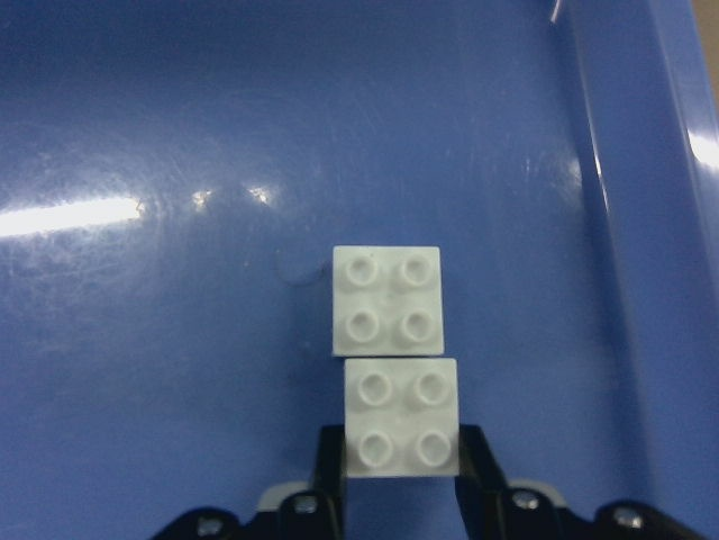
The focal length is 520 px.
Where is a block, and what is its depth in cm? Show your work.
Position in the image: (400, 399)
Edge pixels: (401, 359), (401, 476)
Span in the image = 476 - 359 = 117 px
True span ≈ 3.1 cm
Depth = focal length × true span / span in the image = 520 × 3.1 / 117 = 13.8 cm
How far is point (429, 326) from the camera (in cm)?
14.8
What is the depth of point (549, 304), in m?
0.174
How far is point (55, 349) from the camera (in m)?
0.159
